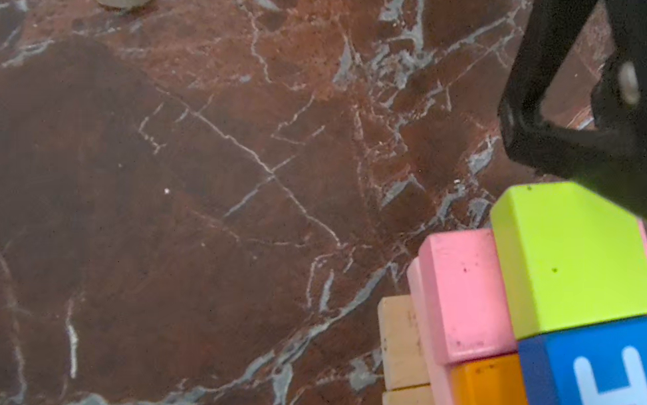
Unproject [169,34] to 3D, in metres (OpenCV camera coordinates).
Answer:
(-0.049, -0.052, 0.178)

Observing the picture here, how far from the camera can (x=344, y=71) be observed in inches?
6.83

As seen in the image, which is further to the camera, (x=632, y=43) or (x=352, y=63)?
(x=352, y=63)

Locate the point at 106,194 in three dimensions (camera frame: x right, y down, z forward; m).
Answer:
(-0.063, -0.001, 0.157)

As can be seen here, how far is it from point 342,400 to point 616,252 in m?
0.09

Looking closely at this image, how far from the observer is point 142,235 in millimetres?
152

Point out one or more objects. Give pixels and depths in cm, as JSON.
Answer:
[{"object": "lime block", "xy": [574, 258], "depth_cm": 8.6}]

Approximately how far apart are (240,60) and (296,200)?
53 millimetres

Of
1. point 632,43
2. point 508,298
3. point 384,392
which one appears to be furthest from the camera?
point 384,392

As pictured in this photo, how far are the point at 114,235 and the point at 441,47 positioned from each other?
5.08 inches

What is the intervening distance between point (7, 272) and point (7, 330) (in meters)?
0.01

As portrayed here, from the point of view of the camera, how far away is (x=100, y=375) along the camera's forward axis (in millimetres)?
138

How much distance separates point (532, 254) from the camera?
8.6cm

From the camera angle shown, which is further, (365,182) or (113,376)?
(365,182)

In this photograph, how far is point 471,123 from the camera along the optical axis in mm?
166

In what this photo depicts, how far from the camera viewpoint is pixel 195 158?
161 millimetres

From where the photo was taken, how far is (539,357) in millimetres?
83

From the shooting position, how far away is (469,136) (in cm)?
16.4
